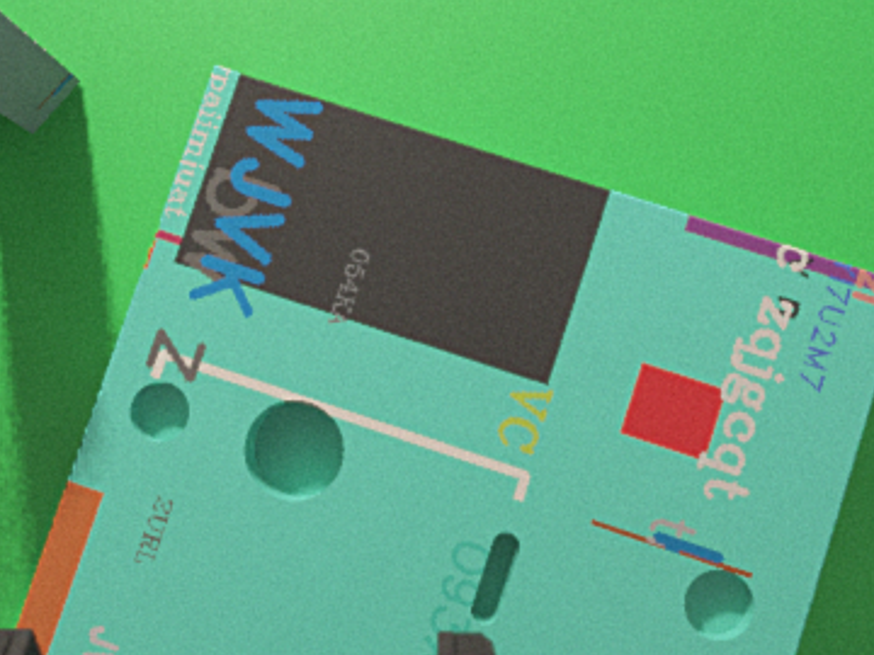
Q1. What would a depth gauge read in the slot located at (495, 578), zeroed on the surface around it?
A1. 0.8 cm

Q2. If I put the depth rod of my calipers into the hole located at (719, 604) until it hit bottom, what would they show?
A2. 0.5 cm

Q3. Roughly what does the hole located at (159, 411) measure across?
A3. 1.2 cm

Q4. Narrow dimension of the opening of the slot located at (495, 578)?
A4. 0.5 cm

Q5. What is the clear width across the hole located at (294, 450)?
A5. 2.0 cm

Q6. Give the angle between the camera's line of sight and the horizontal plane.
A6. 85°

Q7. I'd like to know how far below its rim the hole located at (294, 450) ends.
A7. 1.0 cm

